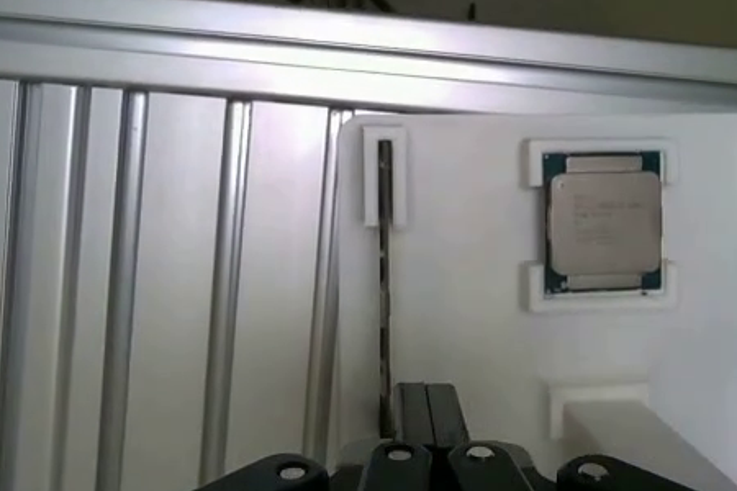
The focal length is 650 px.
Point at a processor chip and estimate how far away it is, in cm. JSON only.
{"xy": [603, 195], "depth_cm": 23.5}
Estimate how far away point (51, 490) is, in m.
0.25
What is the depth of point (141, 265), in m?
0.25
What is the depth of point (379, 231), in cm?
22.5
